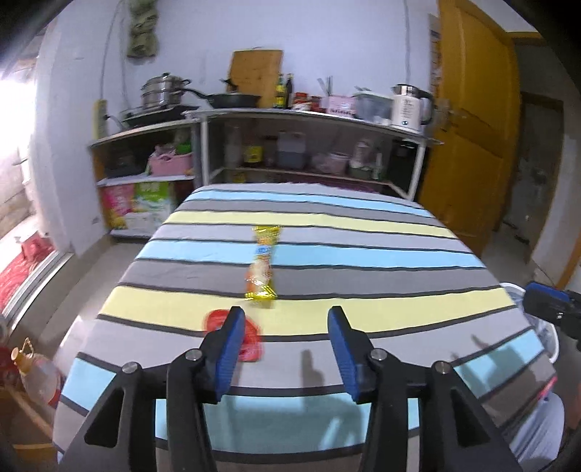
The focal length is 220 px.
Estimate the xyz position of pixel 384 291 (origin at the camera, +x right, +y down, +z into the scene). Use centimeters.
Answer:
(11.4, 4.5, 24.4)

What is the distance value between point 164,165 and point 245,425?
42.38 inches

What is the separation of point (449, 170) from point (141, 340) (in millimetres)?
1419

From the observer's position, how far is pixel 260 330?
19.0 cm

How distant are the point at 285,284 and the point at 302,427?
0.499 feet

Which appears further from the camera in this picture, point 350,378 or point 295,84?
point 295,84

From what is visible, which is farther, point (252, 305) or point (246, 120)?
point (246, 120)

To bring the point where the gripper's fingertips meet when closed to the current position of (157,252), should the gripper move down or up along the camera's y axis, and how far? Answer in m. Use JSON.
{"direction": "up", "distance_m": 0.036}

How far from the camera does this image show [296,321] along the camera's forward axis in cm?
20.2

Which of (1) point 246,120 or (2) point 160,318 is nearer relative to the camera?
(2) point 160,318

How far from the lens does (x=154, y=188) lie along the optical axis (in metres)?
1.00

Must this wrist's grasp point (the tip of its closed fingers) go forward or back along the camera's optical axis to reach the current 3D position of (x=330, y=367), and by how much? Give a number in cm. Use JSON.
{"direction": "forward", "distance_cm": 3.1}

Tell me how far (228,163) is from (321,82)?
69.3 centimetres

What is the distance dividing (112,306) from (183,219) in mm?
210

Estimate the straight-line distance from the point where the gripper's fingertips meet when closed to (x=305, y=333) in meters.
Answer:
0.07

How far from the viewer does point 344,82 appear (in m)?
1.03

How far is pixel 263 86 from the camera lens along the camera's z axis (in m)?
1.00

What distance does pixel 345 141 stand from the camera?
124.6 cm

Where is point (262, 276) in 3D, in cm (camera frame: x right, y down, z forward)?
(-2.5, 2.2, 21.7)

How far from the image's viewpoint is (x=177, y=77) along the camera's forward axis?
0.80 m

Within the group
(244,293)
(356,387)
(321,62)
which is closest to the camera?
(356,387)

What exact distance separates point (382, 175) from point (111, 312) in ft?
4.63

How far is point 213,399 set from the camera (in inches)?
2.46

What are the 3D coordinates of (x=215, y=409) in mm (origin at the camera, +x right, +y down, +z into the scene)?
(-51, 110, 123)

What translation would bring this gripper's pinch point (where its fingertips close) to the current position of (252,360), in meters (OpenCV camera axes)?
(-0.028, 0.050, 0.030)

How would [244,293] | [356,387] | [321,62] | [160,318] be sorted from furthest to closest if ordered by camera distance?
[321,62] → [244,293] → [160,318] → [356,387]

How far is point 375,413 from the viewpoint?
0.05 meters
